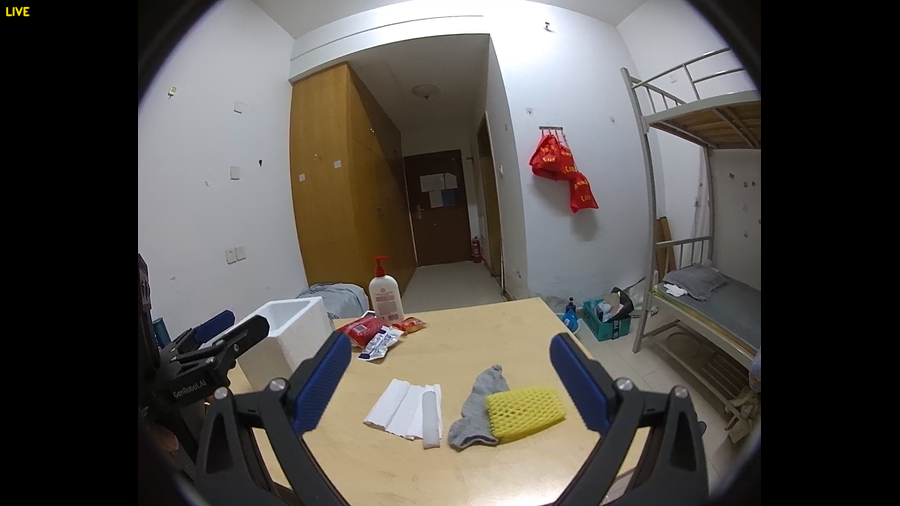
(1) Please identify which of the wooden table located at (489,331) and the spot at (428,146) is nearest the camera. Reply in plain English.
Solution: The wooden table located at (489,331) sits closer.
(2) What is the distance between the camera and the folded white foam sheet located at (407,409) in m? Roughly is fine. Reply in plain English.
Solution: I'd say 0.3 m.
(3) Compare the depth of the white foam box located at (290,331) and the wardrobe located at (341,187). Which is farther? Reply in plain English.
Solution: That's the wardrobe.
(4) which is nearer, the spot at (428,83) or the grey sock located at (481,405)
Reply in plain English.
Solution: The grey sock located at (481,405), by the look of it.
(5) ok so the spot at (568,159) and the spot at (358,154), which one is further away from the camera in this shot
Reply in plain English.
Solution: The more distant is the spot at (358,154).
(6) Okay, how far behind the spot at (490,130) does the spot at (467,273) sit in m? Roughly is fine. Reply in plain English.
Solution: Roughly 1.5 m farther from the camera.
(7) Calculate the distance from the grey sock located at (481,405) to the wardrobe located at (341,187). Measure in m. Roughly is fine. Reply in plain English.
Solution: Approximately 1.9 m.
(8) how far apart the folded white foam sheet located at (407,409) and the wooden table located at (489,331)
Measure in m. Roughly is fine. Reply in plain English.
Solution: Roughly 0.3 m in a straight line.
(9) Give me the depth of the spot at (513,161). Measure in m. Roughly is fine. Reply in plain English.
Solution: Its depth is about 1.7 m.
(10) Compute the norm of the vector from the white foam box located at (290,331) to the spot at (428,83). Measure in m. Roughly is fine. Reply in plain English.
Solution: 2.9 m or so.
